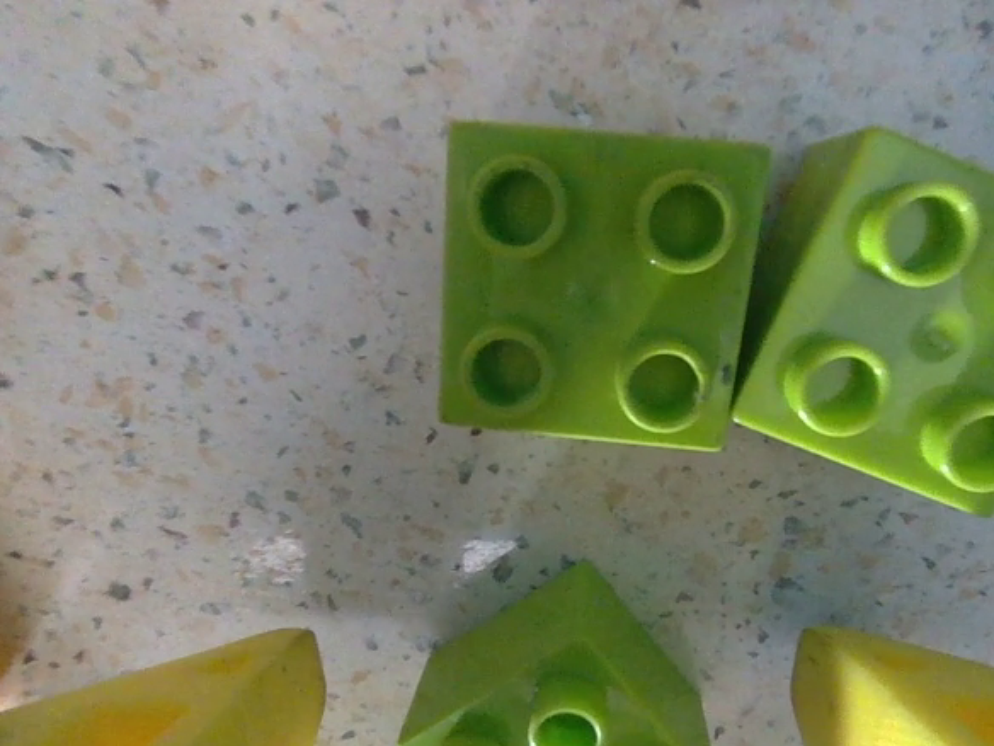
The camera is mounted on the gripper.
| finger-to-tilted green brick near 559,709 gap | 1.6 centimeters |
